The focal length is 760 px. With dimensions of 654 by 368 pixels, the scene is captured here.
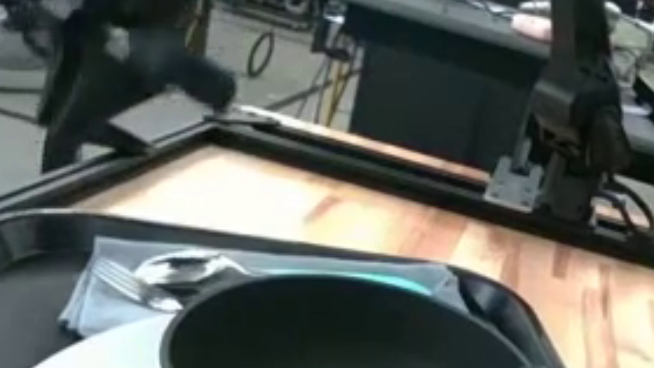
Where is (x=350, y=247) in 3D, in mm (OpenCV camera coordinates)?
(20, 51, 614)

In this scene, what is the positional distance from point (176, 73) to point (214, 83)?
0.023 m

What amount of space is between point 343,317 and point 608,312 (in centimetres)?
29.3

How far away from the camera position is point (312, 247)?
562mm

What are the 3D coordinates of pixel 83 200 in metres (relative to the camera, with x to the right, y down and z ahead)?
(-0.176, 0.015, 0.616)

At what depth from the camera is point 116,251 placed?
53.7 cm

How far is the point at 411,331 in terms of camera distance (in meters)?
0.373

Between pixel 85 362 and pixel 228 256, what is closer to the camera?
pixel 85 362

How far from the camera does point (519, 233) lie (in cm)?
71.3

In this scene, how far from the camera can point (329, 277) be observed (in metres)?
0.380

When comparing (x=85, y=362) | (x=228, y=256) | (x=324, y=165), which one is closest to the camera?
(x=85, y=362)

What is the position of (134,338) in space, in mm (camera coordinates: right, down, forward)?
(-94, 79, 402)

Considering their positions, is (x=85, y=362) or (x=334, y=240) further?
(x=334, y=240)

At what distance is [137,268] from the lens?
0.523 meters

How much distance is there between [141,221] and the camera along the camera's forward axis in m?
0.557

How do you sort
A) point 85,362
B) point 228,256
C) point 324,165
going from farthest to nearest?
point 324,165 → point 228,256 → point 85,362

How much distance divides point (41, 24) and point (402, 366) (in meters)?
0.328

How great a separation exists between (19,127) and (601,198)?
9.078 ft

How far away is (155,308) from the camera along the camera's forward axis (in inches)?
18.93

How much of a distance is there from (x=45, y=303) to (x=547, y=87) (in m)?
0.454

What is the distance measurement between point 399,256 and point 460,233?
12.9cm

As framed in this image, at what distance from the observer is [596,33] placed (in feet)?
2.152
